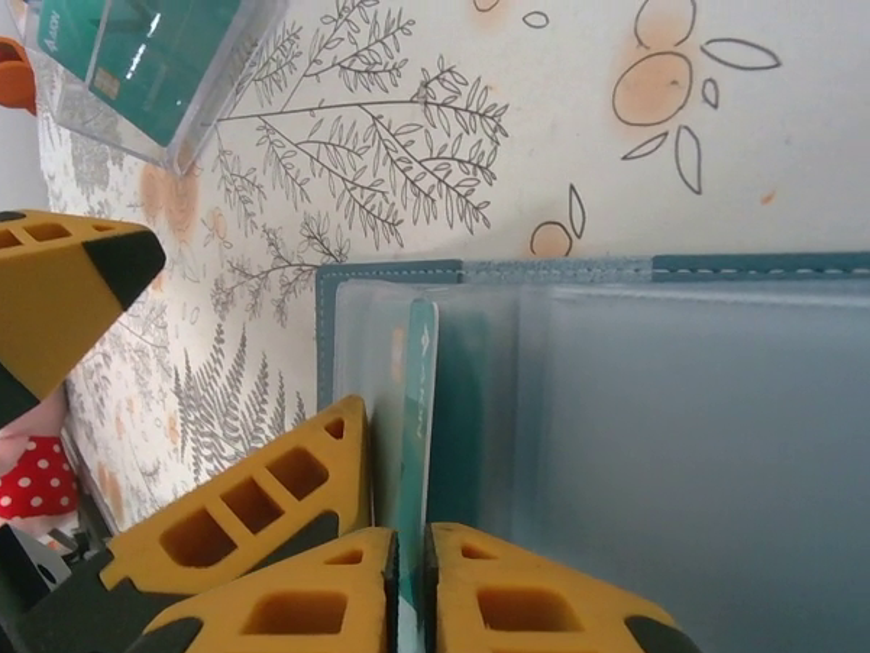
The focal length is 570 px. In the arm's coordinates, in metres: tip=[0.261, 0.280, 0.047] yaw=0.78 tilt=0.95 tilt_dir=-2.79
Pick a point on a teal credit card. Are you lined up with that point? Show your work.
Teal credit card: pixel (151, 61)
Where the gripper would land if lowered straight down: (514, 514)
Offset right in the image ≈ -0.145 m
Offset up in the image ≈ 0.119 m
Image right, in the arm's axes = (cos(yaw), sin(yaw)) = (cos(0.78), sin(0.78)) = (0.711, 0.703)
Image up, in the arm's axes = (-sin(yaw), cos(yaw)) = (-0.703, 0.711)
Move = offset right × image right + offset up × image up = -0.145 × (0.711, 0.703) + 0.119 × (-0.703, 0.711) = (-0.187, -0.017) m
New position = tip + move = (0.261, 0.280) + (-0.187, -0.017) = (0.074, 0.263) m
Length of the move = √((-0.187)² + (-0.017)²) = 0.188 m
Lined up (within 0.02 m)? 0.188 ≥ 0.02, so no
